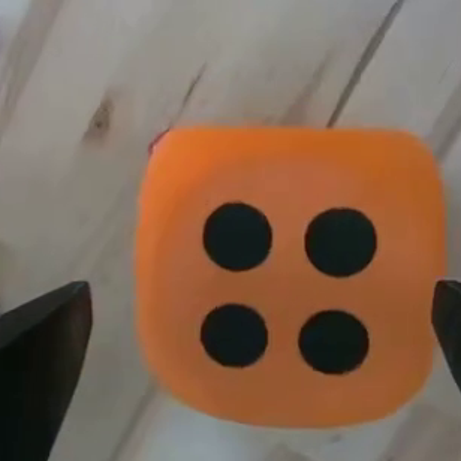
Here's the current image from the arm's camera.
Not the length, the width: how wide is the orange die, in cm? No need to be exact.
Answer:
8
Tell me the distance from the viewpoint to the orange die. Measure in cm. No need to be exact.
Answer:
12
